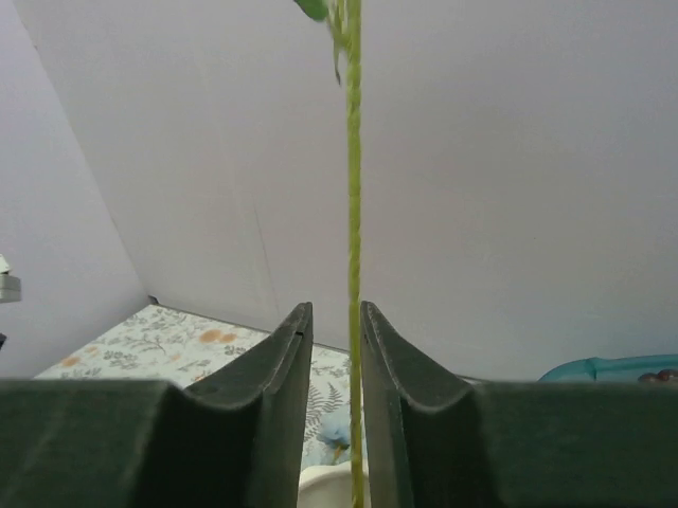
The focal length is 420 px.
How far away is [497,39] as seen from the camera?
371 millimetres

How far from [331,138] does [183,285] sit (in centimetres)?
48.5

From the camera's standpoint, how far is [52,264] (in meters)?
0.773

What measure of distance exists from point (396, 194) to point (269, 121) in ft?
0.640

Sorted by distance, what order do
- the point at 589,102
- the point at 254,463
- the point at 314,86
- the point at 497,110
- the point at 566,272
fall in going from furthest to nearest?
the point at 314,86 → the point at 566,272 → the point at 497,110 → the point at 589,102 → the point at 254,463

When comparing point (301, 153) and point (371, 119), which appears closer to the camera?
point (371, 119)

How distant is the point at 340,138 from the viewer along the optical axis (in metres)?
0.498

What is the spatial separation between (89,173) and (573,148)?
832 millimetres

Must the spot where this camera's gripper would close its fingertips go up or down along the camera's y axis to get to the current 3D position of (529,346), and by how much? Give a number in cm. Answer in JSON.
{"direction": "down", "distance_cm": 8.6}

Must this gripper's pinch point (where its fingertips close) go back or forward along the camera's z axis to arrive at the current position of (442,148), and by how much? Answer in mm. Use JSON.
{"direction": "forward", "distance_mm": 292}

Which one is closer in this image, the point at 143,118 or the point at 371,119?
the point at 371,119

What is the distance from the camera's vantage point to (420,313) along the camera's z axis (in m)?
0.554

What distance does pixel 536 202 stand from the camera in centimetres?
41.7

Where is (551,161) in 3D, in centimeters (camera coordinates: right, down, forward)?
(20.2, -9.3, 39.3)

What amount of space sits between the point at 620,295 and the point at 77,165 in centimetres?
90.0

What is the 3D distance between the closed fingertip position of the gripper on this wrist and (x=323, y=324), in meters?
0.519

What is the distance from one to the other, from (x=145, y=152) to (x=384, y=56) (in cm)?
46.5

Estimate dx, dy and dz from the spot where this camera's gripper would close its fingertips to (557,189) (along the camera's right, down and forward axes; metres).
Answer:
(0.214, -0.086, 0.253)

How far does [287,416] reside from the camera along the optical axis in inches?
3.79

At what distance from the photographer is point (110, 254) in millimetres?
863

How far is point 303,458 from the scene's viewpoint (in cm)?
46.5

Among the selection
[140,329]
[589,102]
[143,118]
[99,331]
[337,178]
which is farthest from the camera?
[99,331]

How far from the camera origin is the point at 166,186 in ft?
2.339

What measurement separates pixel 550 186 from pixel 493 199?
0.185 feet

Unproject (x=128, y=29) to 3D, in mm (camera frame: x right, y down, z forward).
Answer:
(-305, -332, 595)

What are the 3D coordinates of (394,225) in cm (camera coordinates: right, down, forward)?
(6.8, -4.0, 51.5)

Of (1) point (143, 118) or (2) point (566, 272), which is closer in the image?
(2) point (566, 272)
